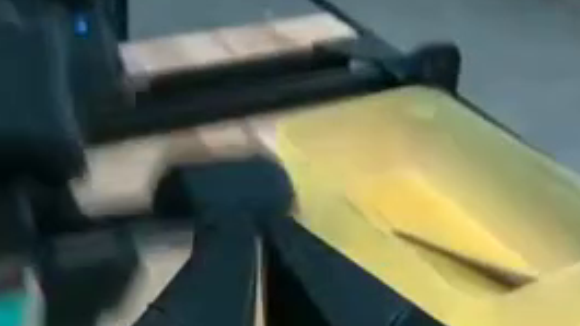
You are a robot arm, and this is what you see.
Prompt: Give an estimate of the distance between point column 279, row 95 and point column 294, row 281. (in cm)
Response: ~52.4 centimetres

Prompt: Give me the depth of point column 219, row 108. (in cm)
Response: ~58.5 centimetres

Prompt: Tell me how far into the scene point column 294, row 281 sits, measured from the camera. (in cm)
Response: ~8.7 centimetres

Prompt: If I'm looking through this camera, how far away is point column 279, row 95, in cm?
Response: ~60.5 centimetres

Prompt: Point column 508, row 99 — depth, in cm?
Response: ~247.7 centimetres

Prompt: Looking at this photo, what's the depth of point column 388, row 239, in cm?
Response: ~37.3 centimetres

